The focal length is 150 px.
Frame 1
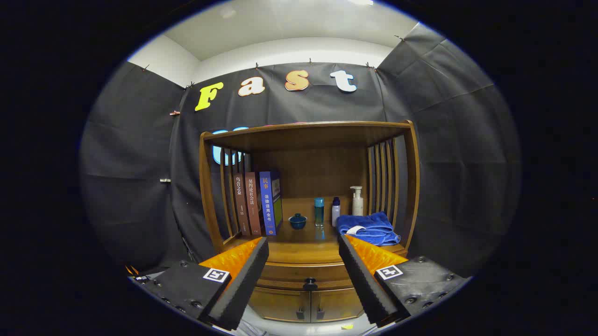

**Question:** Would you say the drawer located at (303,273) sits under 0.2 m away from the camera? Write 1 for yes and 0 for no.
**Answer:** 0

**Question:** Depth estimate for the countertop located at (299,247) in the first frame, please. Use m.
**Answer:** ~0.416 m

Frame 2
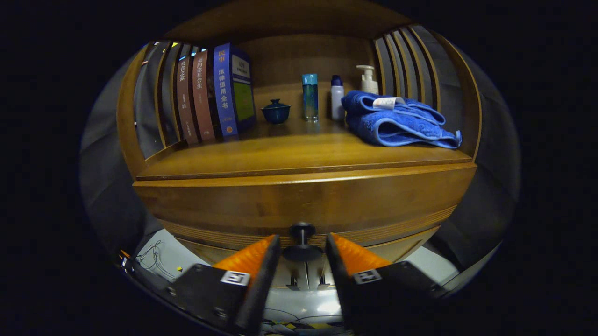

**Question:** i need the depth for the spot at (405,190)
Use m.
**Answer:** ~0.120 m

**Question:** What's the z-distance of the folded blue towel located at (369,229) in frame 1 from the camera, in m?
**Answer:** ~0.383 m

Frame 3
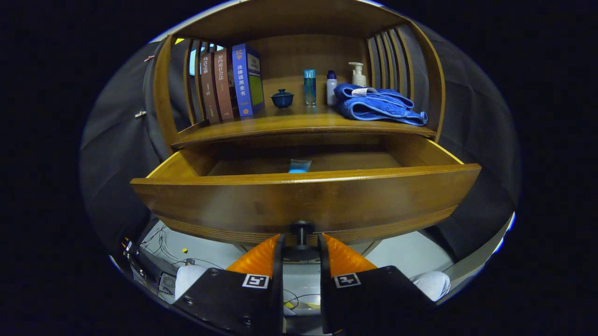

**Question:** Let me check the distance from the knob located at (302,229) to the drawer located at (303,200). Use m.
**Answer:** ~0.034 m

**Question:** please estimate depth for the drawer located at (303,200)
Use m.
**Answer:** ~0.122 m

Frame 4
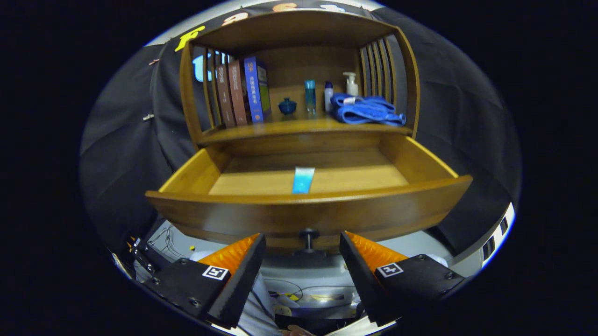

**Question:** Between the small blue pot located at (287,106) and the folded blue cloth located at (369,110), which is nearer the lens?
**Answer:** the folded blue cloth

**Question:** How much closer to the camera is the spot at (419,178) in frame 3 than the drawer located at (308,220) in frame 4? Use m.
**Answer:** 0.040 m

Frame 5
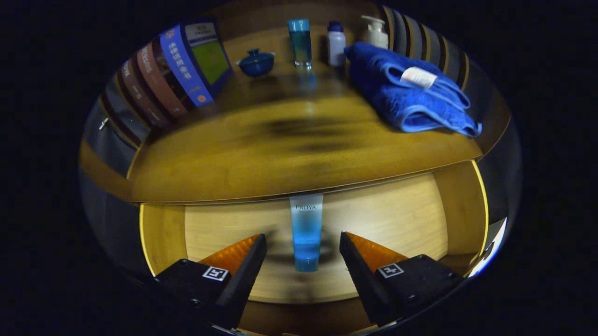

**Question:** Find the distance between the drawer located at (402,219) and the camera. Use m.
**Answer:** ~0.158 m

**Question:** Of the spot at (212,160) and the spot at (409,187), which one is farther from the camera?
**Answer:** the spot at (409,187)

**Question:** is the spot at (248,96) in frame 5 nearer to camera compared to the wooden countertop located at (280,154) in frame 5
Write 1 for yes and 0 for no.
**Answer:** 0

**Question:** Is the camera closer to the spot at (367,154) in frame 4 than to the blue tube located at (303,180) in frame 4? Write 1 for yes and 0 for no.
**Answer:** 0

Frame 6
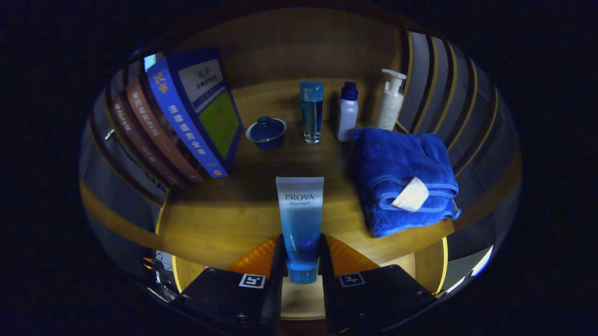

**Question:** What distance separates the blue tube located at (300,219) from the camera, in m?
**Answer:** ~0.118 m

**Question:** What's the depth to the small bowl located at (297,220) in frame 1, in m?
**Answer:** ~0.557 m

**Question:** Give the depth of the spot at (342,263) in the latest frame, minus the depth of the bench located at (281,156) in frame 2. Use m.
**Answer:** -0.069 m

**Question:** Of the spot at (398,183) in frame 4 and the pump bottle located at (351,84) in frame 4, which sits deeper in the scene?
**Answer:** the pump bottle located at (351,84) in frame 4

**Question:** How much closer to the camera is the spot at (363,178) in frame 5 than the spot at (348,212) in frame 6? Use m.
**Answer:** 0.097 m

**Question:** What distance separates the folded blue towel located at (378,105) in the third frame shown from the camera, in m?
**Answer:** ~0.225 m

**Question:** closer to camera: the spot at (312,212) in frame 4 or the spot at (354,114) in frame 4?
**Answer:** the spot at (312,212) in frame 4

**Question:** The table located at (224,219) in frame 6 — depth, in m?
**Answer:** ~0.204 m

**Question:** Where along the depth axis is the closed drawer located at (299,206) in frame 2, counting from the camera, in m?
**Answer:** ~0.126 m

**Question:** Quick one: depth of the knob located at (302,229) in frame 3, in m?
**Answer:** ~0.131 m

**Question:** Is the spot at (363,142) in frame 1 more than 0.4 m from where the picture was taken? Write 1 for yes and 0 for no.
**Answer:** 1

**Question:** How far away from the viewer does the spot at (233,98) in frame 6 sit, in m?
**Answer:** ~0.276 m

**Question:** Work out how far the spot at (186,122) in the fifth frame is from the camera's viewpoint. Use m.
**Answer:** ~0.171 m

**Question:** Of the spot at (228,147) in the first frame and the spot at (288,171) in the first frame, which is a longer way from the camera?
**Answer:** the spot at (288,171) in the first frame

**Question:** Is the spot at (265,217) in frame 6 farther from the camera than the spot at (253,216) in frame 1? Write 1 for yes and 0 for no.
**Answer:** 0

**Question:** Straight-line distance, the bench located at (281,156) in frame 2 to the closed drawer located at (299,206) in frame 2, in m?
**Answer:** ~0.059 m

